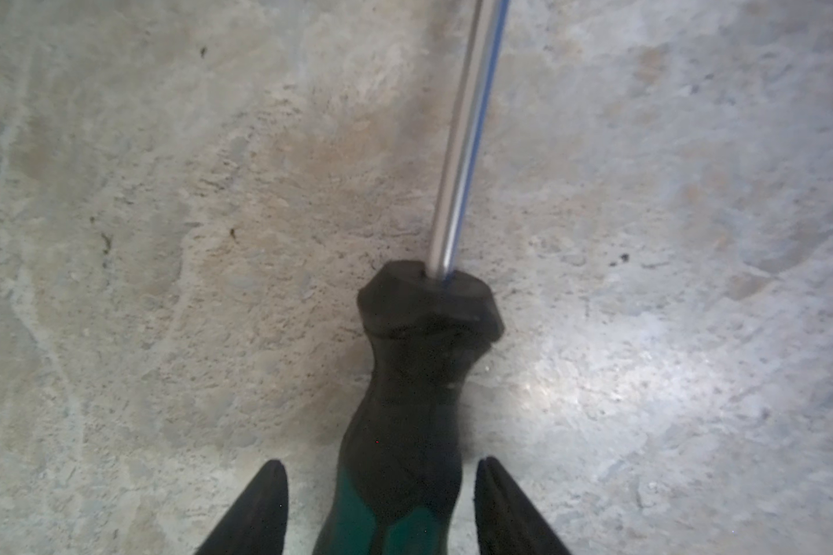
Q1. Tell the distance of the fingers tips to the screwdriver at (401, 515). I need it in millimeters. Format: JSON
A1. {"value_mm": 20}

